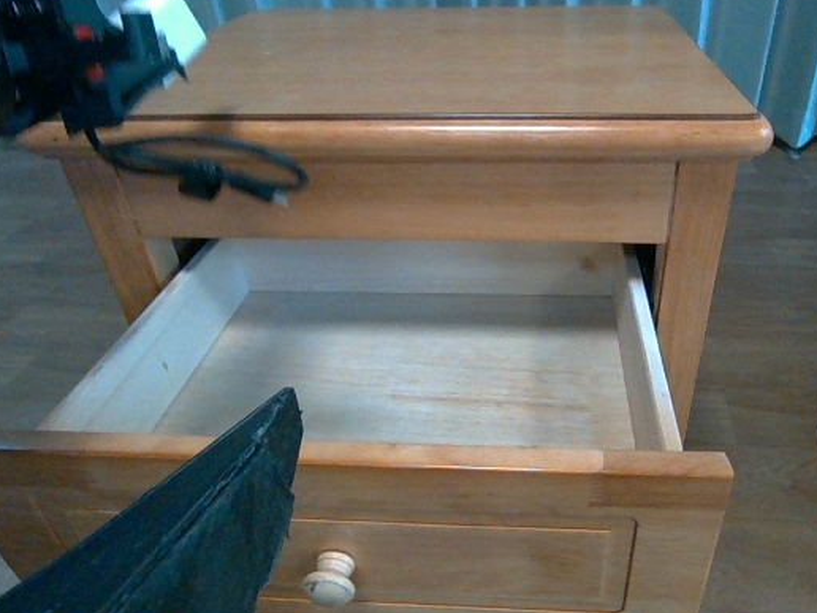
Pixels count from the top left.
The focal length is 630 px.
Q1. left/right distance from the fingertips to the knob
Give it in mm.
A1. 87 left

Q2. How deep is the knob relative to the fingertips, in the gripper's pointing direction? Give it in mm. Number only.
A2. 102

